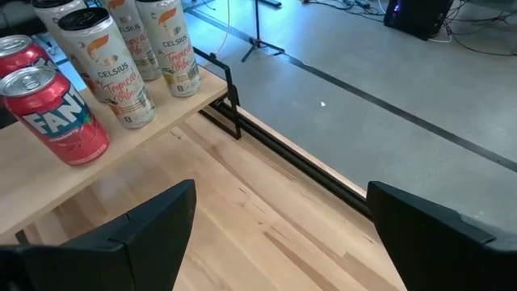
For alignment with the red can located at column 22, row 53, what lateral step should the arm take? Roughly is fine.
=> left by 31 cm
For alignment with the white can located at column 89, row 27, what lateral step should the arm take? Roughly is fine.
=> left by 20 cm
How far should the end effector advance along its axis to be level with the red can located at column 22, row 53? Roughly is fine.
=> 25 cm
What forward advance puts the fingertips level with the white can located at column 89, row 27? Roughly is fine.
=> 21 cm
